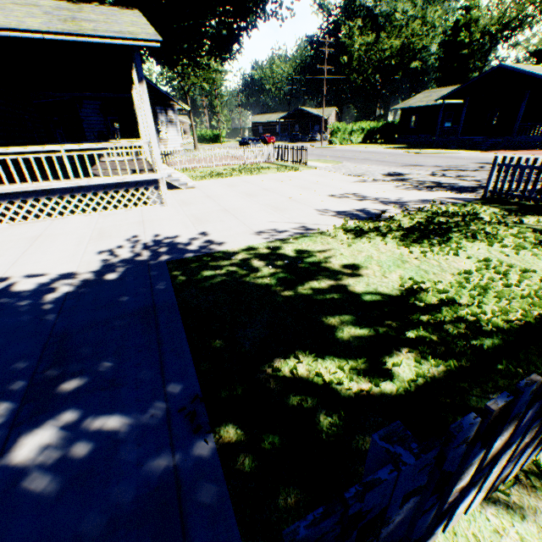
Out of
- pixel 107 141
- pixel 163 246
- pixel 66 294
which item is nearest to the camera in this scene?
pixel 66 294

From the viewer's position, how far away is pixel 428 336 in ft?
10.2

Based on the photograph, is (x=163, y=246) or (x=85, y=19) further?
(x=85, y=19)

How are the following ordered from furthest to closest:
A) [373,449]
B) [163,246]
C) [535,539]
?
[163,246] > [535,539] > [373,449]

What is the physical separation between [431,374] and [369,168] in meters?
16.0

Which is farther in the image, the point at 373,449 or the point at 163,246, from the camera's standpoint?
the point at 163,246

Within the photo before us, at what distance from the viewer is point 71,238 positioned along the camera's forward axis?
6812mm

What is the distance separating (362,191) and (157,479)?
10.7 metres

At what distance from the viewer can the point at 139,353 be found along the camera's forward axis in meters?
3.11

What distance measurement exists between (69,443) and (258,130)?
78308 millimetres

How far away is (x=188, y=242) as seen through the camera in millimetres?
6250

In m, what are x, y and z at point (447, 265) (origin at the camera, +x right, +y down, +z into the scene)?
(3.12, -0.10, 4.79)

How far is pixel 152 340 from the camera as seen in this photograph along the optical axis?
10.8ft

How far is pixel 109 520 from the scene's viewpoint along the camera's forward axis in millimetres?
1762

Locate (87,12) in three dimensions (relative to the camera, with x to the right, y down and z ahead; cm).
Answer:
(-599, -846, 886)

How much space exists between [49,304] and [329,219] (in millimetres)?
6270

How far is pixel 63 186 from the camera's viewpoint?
7.99 meters

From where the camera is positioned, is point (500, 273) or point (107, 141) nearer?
point (500, 273)

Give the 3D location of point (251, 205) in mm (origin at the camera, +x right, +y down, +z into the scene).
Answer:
(-649, -2235, 9227)

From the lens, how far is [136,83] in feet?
32.0

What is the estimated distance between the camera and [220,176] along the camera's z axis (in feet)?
50.2

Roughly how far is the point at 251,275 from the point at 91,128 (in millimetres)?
20656

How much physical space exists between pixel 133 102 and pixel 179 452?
1925 cm
